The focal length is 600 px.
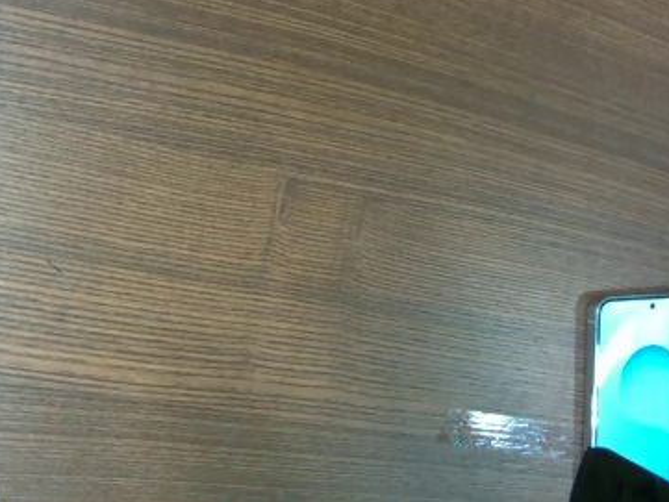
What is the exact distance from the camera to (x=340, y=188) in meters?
0.267

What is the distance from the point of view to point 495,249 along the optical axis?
296 mm

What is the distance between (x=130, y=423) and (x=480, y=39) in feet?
0.764

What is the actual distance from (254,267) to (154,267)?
0.136 ft

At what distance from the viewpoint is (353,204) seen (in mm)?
269

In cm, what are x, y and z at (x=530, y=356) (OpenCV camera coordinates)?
(9.7, 5.3, 30.4)

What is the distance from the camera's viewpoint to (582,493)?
0.316ft

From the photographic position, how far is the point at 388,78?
0.273 m

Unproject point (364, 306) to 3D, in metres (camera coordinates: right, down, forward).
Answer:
(0.013, 0.025, 0.272)

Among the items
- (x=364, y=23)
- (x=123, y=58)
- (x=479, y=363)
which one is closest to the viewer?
(x=123, y=58)

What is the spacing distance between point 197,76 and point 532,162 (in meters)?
0.165

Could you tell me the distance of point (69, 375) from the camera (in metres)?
0.229

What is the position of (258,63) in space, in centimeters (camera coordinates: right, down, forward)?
(-3.2, -7.8, 25.2)

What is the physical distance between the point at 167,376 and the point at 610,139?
247 mm

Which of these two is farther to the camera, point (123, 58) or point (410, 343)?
point (410, 343)

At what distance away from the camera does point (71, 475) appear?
0.755 ft

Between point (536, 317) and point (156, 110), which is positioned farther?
point (536, 317)

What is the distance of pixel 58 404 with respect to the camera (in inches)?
8.96

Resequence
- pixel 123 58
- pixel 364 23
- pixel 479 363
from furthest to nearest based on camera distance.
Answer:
pixel 479 363, pixel 364 23, pixel 123 58

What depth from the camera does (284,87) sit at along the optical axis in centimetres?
25.6

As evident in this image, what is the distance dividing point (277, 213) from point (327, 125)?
0.147 ft

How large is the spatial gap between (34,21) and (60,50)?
0.014 meters

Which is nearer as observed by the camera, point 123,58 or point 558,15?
point 123,58
